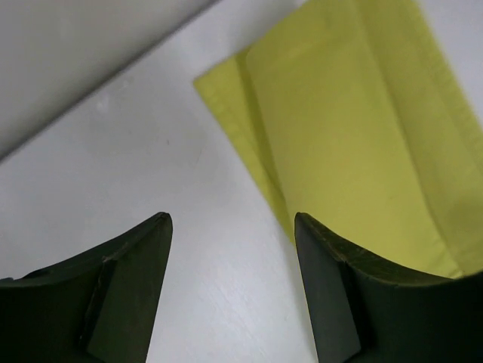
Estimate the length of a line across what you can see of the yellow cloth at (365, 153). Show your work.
Real span ≈ 18.5 cm
Edge pixels: (274, 211), (461, 93)
Span in the image = √((461 − 274)² + (211 − 93)²) = 221 px
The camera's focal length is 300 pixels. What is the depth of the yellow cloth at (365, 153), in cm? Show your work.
Distance = focal length × real span / span in the image = 300 × 18.5 / 221 = 25.1 cm
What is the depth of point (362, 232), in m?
0.266
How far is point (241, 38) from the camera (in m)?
0.253
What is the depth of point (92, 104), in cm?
27.6
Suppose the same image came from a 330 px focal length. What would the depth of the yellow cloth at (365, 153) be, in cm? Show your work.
Distance = focal length × real span / span in the image = 330 × 18.5 / 221 = 27.6 cm
